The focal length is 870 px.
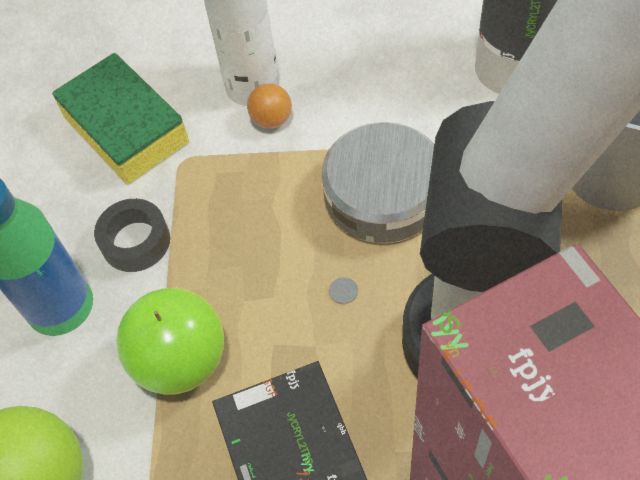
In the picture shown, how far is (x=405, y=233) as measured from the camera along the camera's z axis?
23.31 inches

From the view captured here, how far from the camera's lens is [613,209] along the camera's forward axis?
1.979 feet

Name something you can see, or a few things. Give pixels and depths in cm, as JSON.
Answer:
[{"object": "ball", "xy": [269, 106], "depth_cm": 63.7}]

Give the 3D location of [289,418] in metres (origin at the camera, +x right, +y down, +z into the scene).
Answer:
(-0.016, 0.095, 0.461)

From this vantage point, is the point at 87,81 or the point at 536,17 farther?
the point at 87,81

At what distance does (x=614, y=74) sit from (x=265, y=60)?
15.02 inches

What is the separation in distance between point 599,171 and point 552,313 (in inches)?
13.79

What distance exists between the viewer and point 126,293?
0.599m

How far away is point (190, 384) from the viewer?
52.7cm

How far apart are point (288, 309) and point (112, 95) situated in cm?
21.7

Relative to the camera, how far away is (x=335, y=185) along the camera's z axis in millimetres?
589

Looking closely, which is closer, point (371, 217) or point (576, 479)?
point (576, 479)

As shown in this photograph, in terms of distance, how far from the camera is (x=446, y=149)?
0.410 meters

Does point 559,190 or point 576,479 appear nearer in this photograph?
point 576,479

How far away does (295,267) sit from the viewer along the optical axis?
1.964ft

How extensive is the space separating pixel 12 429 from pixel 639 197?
0.428 metres

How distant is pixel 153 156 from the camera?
64.2cm

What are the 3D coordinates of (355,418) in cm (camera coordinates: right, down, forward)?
(2.2, 11.2, 54.1)
